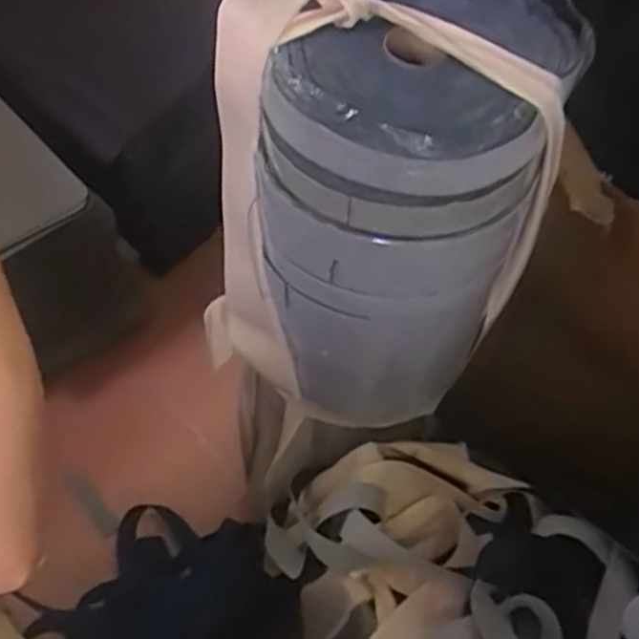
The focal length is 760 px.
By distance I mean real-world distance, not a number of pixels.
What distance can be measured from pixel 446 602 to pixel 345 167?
0.382 metres

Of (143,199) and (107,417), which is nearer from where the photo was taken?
(107,417)

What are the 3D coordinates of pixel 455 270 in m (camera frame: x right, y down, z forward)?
(0.082, -0.030, 0.462)

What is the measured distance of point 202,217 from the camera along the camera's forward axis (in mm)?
1225

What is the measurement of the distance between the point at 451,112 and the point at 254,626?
72.5 centimetres

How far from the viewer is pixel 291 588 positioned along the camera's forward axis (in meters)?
0.959

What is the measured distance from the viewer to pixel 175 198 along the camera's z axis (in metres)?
1.255

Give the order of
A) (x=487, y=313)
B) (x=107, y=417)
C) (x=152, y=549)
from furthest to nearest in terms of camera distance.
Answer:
1. (x=107, y=417)
2. (x=152, y=549)
3. (x=487, y=313)

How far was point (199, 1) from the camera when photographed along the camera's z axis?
3.776ft

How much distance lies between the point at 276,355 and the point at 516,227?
0.679 feet

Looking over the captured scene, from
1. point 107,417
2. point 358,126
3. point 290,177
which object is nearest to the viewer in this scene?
point 358,126

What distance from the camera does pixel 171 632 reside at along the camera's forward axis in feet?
3.027

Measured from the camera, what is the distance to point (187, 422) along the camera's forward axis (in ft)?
3.657

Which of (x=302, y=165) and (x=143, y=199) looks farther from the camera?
(x=143, y=199)

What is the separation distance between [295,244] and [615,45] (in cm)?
34.0

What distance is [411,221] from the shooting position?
0.423 m

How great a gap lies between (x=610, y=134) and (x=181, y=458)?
72.0 cm

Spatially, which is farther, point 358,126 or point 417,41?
point 417,41

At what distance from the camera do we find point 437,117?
416 millimetres

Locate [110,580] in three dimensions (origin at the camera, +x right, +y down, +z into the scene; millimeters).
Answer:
(-260, 324, 955)

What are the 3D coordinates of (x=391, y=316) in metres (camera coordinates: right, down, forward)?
(0.046, -0.002, 0.490)

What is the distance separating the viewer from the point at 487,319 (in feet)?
1.925

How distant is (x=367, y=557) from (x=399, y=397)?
128 millimetres
